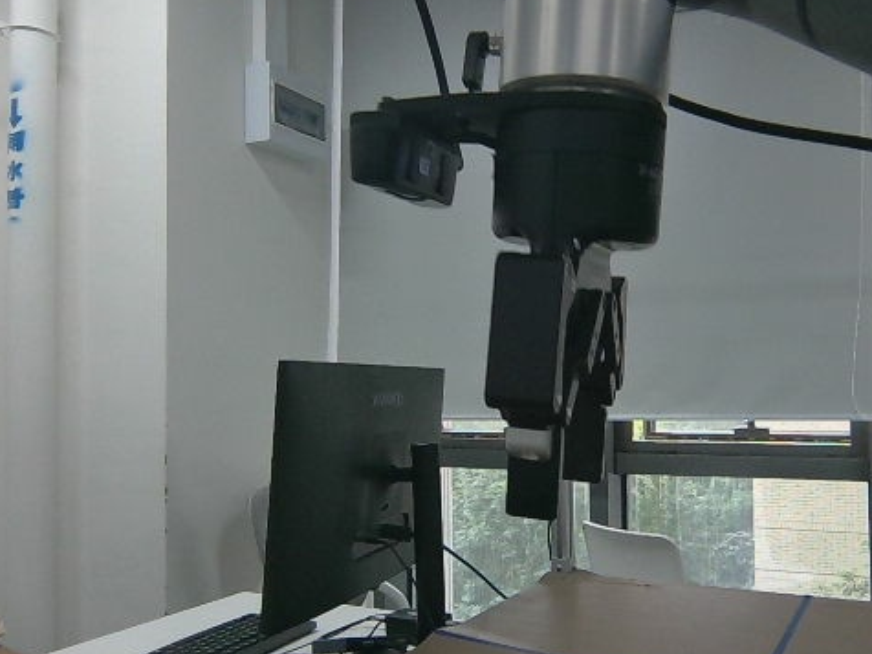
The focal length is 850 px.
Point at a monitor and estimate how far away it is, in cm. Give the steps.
Pixel: (350, 493)
Opposite edges: (352, 365), (352, 598)
Apparent span = 598 - 365 = 233 px
Physical span: about 31.3 cm
Depth = focal length * physical span / apparent span = 850 * 31.3 / 233 = 114.2 cm
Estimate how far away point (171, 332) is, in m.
2.272
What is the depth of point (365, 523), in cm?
117.3
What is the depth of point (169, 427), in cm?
225.1
